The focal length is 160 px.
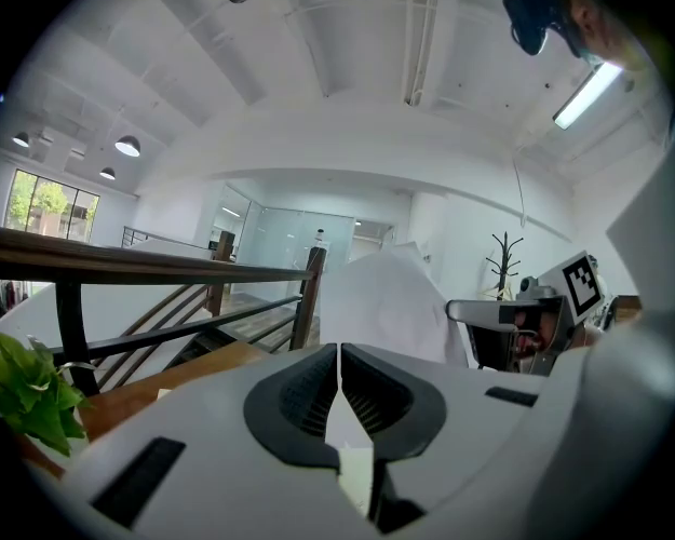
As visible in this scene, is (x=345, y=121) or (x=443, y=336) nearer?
(x=443, y=336)

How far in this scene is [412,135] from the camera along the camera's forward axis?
58.70 inches

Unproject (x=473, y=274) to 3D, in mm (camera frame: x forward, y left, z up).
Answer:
(1363, -1365, -53)

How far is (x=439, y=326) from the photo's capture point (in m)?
0.164

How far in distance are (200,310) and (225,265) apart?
1998 millimetres

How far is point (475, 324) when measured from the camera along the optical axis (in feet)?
0.456

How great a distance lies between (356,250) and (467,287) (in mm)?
3774

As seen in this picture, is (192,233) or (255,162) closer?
(255,162)

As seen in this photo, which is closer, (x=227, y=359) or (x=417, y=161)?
(x=227, y=359)

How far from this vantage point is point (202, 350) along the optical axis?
1.407 meters

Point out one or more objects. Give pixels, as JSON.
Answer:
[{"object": "pale yellow strip", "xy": [356, 467]}, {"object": "white sheet", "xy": [387, 306]}]

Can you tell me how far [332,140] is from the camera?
1638 mm

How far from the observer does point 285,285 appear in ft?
11.891

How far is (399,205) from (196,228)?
402.7cm

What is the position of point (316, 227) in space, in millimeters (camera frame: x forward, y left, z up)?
(3644, 470, 977)

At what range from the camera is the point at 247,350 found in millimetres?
504

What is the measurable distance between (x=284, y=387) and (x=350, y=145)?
214.5 cm

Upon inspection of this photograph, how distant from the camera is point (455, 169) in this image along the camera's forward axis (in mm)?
1395
